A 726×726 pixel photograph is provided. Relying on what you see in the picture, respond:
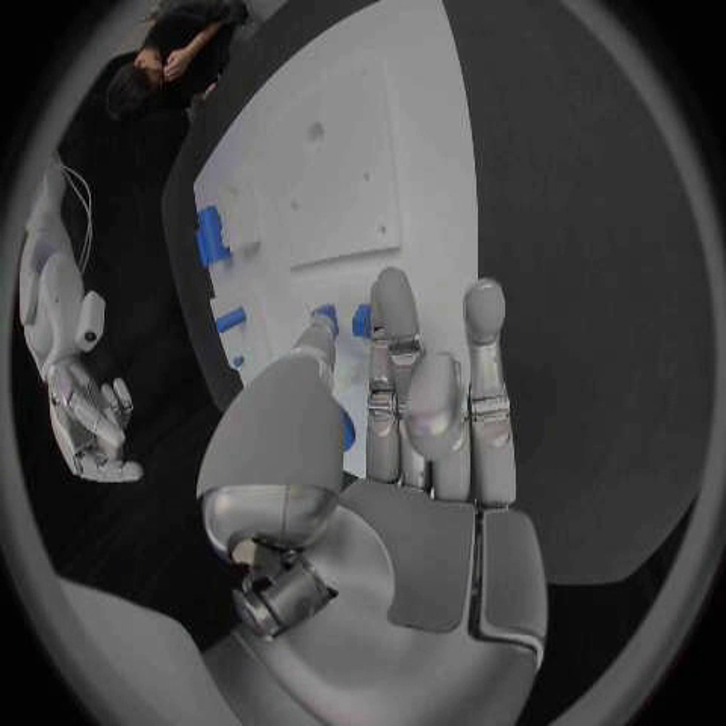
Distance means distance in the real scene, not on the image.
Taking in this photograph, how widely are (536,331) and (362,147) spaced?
0.147m

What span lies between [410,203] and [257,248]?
0.539ft

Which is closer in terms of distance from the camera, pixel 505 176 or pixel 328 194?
pixel 505 176

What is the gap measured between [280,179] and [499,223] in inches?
6.76

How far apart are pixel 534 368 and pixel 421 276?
0.095 meters

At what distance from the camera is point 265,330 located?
22.8 centimetres

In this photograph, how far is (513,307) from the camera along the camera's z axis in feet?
0.355

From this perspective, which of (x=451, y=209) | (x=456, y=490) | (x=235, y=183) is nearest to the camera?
(x=456, y=490)

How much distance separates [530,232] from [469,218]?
3.7 cm

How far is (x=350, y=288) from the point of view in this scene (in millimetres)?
156

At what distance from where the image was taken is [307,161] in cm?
12.5

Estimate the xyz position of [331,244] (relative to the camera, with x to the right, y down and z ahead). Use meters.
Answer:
(-0.024, -0.070, 0.141)

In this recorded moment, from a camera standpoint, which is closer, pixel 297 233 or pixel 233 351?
pixel 297 233

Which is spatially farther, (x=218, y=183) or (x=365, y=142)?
(x=218, y=183)

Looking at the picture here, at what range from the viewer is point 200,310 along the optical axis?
1.202ft

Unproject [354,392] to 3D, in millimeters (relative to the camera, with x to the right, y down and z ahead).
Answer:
(-10, 23, 200)

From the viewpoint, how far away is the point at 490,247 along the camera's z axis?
10.3 centimetres

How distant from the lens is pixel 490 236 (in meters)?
0.100

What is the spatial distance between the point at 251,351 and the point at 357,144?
0.236 metres

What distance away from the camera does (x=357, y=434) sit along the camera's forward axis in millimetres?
224

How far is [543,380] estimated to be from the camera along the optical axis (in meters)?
0.110

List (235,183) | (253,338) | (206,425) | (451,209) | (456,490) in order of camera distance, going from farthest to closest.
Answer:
1. (206,425)
2. (253,338)
3. (235,183)
4. (451,209)
5. (456,490)

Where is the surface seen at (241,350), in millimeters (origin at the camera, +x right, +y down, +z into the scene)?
(-181, -15, 268)
